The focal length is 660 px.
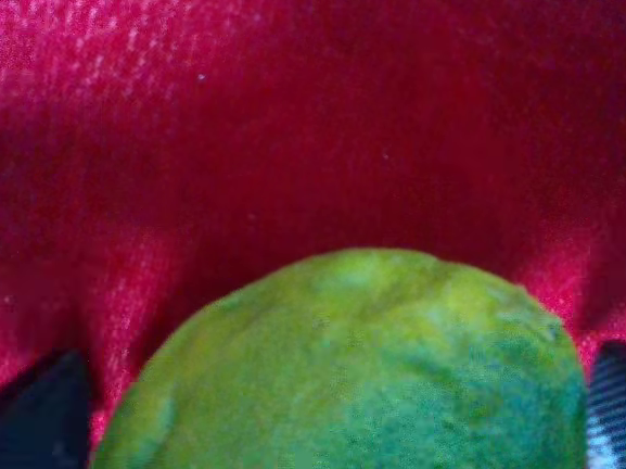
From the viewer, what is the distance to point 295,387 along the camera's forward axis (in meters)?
0.084

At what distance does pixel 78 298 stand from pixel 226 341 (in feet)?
0.114

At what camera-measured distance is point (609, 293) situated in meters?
0.134

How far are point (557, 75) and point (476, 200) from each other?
0.080ft

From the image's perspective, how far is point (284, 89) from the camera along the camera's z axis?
10.0 centimetres

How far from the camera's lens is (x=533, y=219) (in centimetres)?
12.1

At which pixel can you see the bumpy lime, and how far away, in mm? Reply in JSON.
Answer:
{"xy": [345, 378], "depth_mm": 83}

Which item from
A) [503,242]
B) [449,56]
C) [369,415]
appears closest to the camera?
[369,415]

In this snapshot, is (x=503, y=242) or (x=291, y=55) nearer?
(x=291, y=55)

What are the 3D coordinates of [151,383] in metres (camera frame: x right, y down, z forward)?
(-0.024, 0.022, 0.099)

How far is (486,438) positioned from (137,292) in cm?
6.4

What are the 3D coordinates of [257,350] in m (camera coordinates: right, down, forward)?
(-0.008, 0.016, 0.090)

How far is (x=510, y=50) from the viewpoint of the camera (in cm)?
10.2

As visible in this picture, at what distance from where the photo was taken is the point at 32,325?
0.117 meters

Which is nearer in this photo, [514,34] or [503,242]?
[514,34]

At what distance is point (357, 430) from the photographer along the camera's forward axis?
80 millimetres

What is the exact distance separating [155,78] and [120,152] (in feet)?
0.043

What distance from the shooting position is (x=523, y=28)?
0.330 feet
